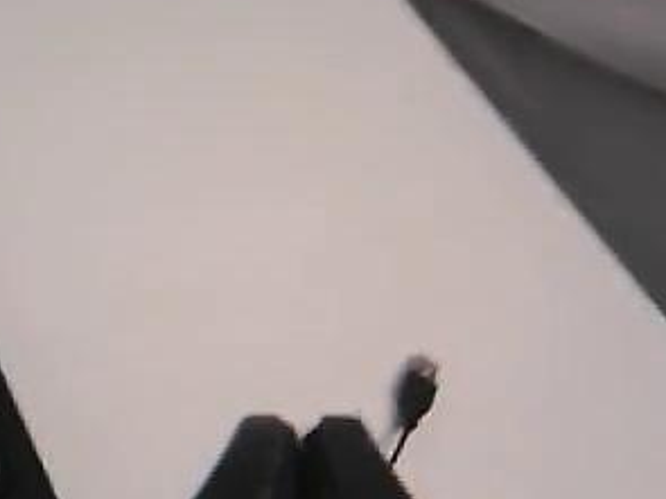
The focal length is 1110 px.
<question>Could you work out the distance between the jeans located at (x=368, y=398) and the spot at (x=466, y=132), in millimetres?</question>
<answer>no jeans in view</answer>
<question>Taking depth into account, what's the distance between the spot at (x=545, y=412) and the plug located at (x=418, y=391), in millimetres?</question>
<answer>67</answer>
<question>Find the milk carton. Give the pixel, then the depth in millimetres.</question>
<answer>not in the image</answer>
